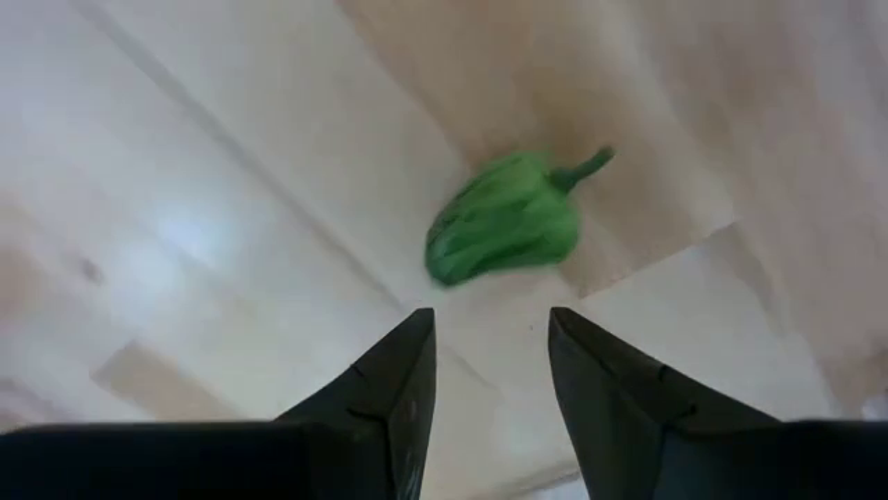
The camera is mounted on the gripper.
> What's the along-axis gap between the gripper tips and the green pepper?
About 6 millimeters, forward only.
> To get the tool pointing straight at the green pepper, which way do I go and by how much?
2 millimeters to the right and 24 millimeters up, roughly.
